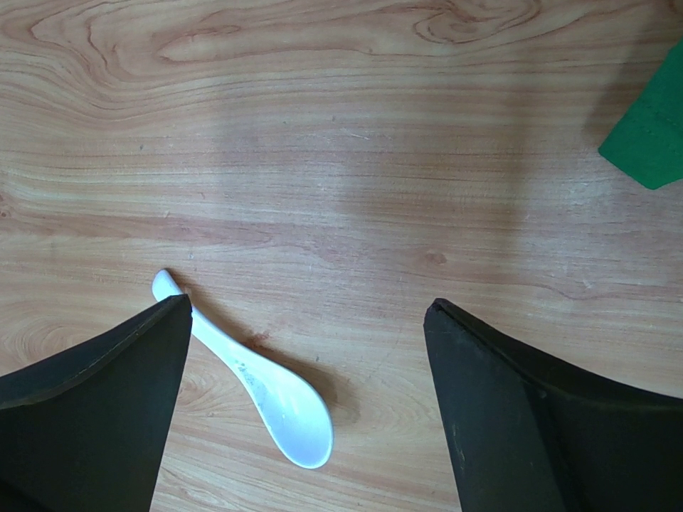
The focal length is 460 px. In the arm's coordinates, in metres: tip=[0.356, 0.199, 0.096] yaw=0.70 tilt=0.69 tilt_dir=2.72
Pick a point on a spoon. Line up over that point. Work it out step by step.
Spoon: pixel (259, 384)
Spot straight below the gripper: (363, 247)
Error right in the image ~ -0.057 m
Error up in the image ~ -0.082 m
Image right, in the arm's axes = (cos(yaw), sin(yaw)) = (cos(0.70), sin(0.70)) = (0.765, 0.644)
Image up, in the arm's axes = (-sin(yaw), cos(yaw)) = (-0.644, 0.765)
Move = error right * image right + error up * image up = -0.057 * (0.765, 0.644) + (-0.082) * (-0.644, 0.765) = (0.009, -0.099) m
Target = tip + move = (0.356, 0.199) + (0.009, -0.099) = (0.365, 0.100) m
Length of the move = sqrt(0.009**2 + (-0.099)**2) = 0.099 m
Lined up already (within 0.02 m)? 0.099 >= 0.02, so no
